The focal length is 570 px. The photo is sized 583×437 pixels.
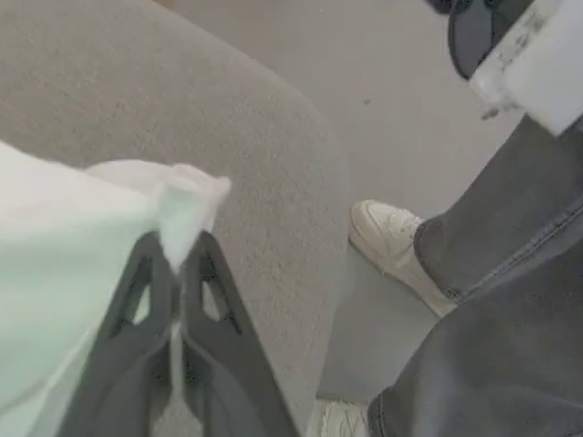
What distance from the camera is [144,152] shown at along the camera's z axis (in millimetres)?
306

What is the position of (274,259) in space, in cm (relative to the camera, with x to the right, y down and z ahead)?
(-1.0, 2.2, 30.9)

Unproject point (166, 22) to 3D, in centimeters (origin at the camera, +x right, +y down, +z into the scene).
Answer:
(-9.1, -14.4, 40.7)

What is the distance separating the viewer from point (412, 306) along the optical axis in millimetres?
920

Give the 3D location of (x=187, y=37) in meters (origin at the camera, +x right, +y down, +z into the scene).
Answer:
(-0.075, -0.131, 0.405)

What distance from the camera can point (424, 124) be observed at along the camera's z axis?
1233 mm

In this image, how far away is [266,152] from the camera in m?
0.357

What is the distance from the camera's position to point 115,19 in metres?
0.379

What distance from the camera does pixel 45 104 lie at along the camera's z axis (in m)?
0.292

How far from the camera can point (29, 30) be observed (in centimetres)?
32.5

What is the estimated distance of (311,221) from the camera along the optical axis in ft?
1.122

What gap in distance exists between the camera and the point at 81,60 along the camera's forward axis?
0.331 meters

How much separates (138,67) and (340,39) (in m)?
0.987
